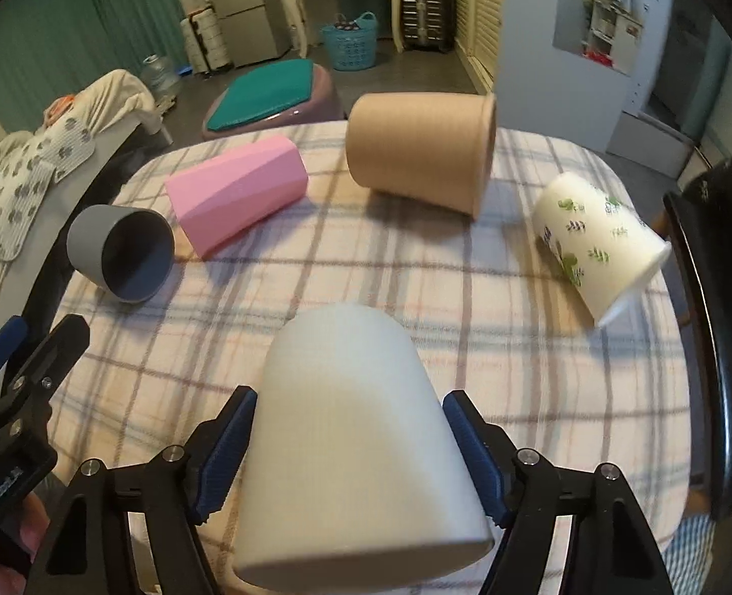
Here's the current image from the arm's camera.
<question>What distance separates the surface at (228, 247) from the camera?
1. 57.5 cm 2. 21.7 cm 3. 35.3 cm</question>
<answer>2</answer>
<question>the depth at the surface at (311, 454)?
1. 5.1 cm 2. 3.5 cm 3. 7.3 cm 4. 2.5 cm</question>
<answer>3</answer>
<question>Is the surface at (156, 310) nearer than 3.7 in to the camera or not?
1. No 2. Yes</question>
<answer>1</answer>
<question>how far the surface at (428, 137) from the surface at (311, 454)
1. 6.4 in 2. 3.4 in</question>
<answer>1</answer>
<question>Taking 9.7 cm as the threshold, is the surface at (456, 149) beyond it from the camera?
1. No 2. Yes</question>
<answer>2</answer>
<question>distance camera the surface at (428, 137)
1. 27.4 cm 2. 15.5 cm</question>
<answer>2</answer>
